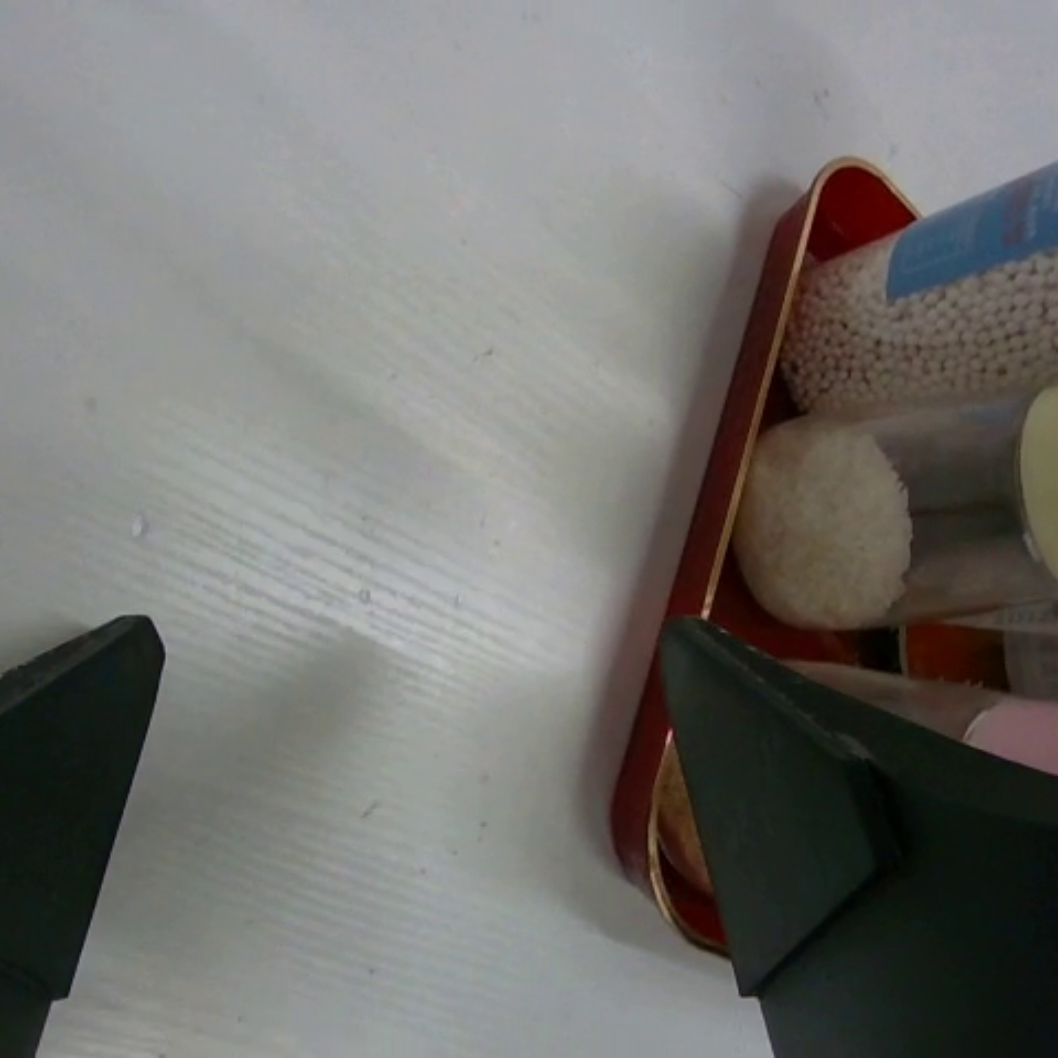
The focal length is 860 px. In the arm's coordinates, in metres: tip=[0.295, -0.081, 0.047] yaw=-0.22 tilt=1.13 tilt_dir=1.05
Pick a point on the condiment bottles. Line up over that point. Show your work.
Condiment bottles: pixel (979, 289)
Spot straight below the gripper: (318, 645)
Error right in the picture: about 0.146 m
Error up in the picture: about 0.088 m
Picture right, in the arm's axes = (cos(yaw), sin(yaw)) = (cos(-0.22), sin(-0.22)) = (0.976, -0.218)
Picture up, in the arm's axes = (-sin(yaw), cos(yaw)) = (0.218, 0.976)
Move = error right * picture right + error up * picture up = 0.146 * (0.976, -0.218) + 0.088 * (0.218, 0.976) = (0.162, 0.054) m
New position = tip + move = (0.295, -0.081) + (0.162, 0.054) = (0.457, -0.027) m
Distance to move = sqrt(0.162^2 + 0.054^2) = 0.171 m
Lined up already (within 0.02 m)? 0.171 >= 0.02, so no
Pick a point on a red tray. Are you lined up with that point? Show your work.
Red tray: pixel (741, 441)
Spot straight below the gripper: (318, 645)
Error right in the picture: about 0.113 m
Error up in the picture: about 0.055 m
Picture right, in the arm's axes = (cos(yaw), sin(yaw)) = (cos(-0.22), sin(-0.22)) = (0.976, -0.218)
Picture up, in the arm's axes = (-sin(yaw), cos(yaw)) = (0.218, 0.976)
Move = error right * picture right + error up * picture up = 0.113 * (0.976, -0.218) + 0.055 * (0.218, 0.976) = (0.122, 0.029) m
New position = tip + move = (0.295, -0.081) + (0.122, 0.029) = (0.417, -0.052) m
Distance to move = sqrt(0.122^2 + 0.029^2) = 0.125 m
Lined up (within 0.02 m)? 0.125 >= 0.02, so no
